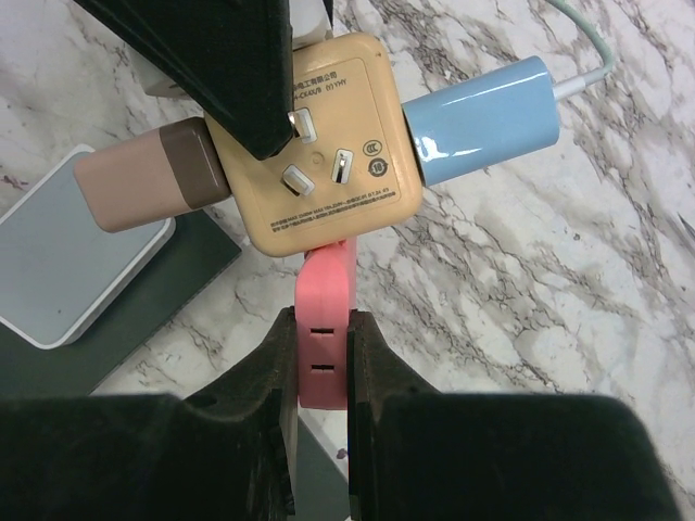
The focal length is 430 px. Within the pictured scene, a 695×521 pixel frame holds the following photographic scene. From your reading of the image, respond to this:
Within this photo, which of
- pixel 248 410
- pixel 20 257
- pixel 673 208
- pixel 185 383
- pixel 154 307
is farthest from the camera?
pixel 673 208

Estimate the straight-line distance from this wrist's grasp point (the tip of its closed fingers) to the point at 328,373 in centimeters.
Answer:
2.4

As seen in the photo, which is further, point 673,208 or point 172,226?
point 673,208

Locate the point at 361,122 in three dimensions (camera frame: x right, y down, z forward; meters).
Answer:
(0.003, -0.040, 0.121)

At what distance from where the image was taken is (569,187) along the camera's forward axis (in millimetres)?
387

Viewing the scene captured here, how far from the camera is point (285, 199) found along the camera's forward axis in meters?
0.125

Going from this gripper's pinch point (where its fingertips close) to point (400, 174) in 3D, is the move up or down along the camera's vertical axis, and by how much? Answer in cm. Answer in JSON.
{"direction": "up", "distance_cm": 4.6}

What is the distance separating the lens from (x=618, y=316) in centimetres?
38.8

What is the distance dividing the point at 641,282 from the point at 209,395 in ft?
1.442

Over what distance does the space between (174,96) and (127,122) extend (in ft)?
0.697

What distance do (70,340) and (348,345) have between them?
0.204 meters

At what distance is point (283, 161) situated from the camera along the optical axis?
4.84 inches

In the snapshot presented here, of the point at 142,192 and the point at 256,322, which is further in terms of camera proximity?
the point at 256,322

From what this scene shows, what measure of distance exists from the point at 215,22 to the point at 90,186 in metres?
0.064

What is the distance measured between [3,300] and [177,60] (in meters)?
0.208

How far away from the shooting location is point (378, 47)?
0.117 m

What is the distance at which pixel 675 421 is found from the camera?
39.3 centimetres

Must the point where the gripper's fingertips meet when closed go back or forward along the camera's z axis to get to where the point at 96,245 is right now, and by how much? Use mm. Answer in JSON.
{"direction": "forward", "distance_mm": 94}

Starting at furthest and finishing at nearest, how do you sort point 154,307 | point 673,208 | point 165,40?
point 673,208 > point 154,307 > point 165,40

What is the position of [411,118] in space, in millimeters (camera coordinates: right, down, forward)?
(18, -42, 124)

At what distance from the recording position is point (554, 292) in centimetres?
37.3

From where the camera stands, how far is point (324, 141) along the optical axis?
12.3cm

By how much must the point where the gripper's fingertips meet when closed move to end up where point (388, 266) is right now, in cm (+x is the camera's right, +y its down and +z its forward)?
(3.5, -1.7, 18.7)

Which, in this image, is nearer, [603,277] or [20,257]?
[20,257]

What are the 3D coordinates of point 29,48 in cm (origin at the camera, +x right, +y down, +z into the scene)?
(-21.8, -14.6, 28.6)

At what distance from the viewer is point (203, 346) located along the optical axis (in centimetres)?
29.7

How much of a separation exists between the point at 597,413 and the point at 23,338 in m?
0.302
